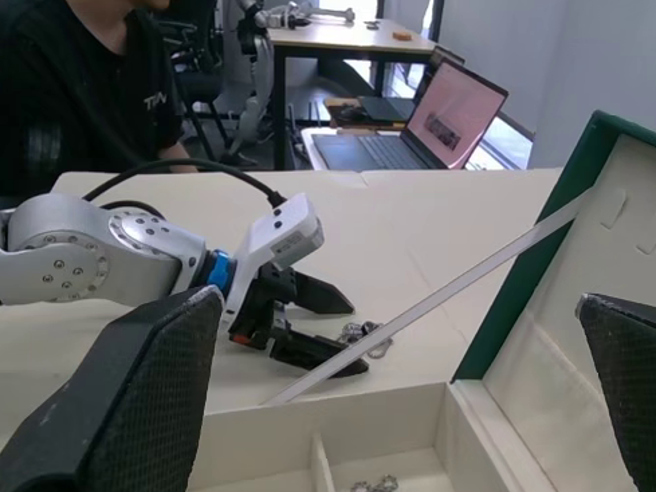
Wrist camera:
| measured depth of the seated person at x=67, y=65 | 879 millimetres |
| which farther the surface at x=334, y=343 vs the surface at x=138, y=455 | The surface at x=334, y=343 |
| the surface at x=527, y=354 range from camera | 277 millimetres |
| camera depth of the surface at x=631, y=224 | 231 millimetres |
